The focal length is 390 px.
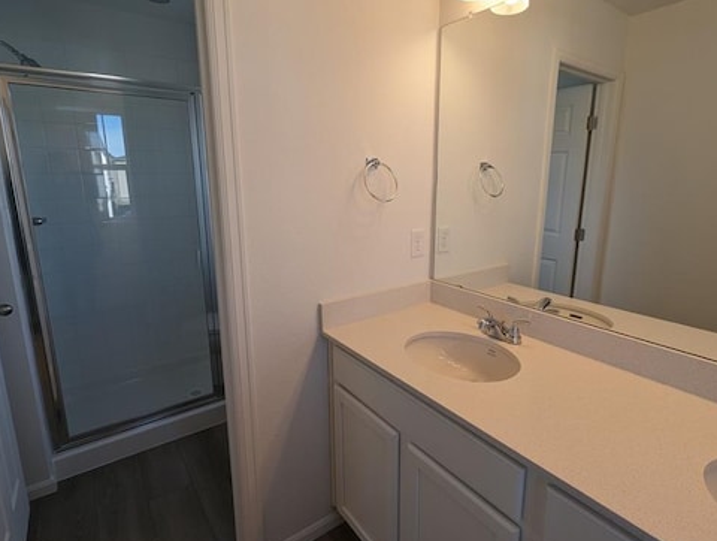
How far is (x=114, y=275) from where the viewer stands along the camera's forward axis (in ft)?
8.48

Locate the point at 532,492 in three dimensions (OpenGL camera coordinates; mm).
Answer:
(372, -469, -841)

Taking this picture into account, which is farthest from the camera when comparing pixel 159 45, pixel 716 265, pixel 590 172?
pixel 159 45

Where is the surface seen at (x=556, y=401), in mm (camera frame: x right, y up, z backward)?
(511, -333, -1002)

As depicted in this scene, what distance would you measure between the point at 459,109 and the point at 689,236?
0.94 m

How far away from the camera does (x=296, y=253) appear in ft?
4.55

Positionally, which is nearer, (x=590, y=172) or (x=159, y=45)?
(x=590, y=172)

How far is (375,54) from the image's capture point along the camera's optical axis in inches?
55.4

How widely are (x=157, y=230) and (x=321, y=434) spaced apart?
5.96 ft

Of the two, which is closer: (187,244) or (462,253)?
(462,253)

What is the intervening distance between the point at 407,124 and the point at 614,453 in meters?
1.26

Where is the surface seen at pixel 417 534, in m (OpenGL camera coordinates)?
(0.18, -0.78, -1.20)

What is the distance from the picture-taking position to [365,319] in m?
1.58

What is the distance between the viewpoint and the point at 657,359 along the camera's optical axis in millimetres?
1080

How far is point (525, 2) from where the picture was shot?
1315 mm

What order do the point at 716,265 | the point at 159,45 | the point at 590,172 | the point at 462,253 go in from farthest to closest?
the point at 159,45, the point at 462,253, the point at 590,172, the point at 716,265

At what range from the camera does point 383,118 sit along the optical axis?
1.47m

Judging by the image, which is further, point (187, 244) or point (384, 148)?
point (187, 244)

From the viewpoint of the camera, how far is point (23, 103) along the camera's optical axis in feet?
6.78

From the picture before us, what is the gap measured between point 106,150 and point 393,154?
1889mm

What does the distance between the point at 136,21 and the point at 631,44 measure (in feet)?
8.47

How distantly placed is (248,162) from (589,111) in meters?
1.12

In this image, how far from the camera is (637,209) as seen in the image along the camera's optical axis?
118 centimetres
